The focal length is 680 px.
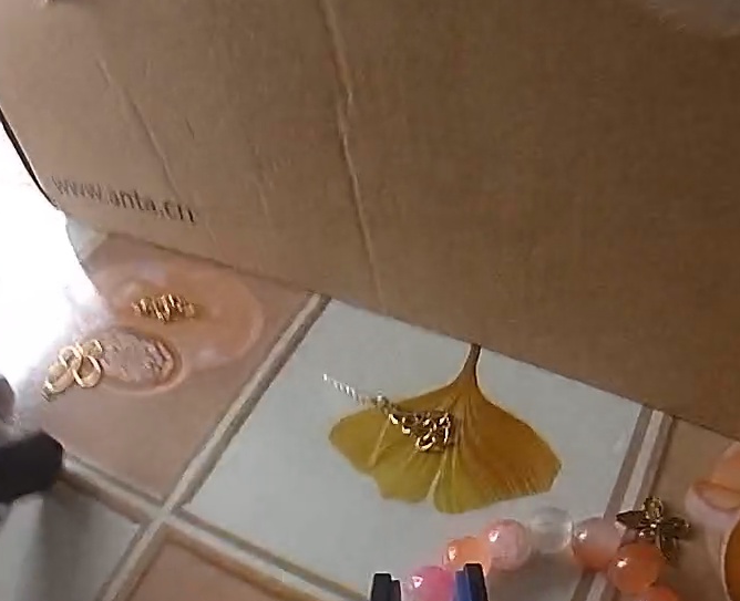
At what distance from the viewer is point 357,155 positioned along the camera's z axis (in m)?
0.139

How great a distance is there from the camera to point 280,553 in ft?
0.453

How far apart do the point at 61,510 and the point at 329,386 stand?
0.252 ft

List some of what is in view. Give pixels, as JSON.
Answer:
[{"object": "chain", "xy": [417, 426]}, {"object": "pink bead bracelet", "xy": [605, 549]}]

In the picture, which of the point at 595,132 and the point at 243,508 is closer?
the point at 595,132

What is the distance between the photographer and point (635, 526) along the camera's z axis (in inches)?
5.05

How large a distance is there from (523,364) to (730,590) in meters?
0.073

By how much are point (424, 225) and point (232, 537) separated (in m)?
0.080

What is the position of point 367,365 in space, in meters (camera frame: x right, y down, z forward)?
(-0.001, 0.016, 0.171)

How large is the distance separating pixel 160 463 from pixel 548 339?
0.323 ft

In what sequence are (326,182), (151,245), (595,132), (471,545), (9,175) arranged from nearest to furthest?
(595,132)
(471,545)
(326,182)
(151,245)
(9,175)

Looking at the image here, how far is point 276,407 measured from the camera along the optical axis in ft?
0.547

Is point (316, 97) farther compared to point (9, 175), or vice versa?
point (9, 175)

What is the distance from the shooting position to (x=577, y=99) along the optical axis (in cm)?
10.2

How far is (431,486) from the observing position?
0.473 feet

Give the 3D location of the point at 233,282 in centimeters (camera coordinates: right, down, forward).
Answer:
(-4.1, -0.6, 20.3)

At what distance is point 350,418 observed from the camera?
16.0 centimetres

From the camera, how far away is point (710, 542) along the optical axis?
0.123m
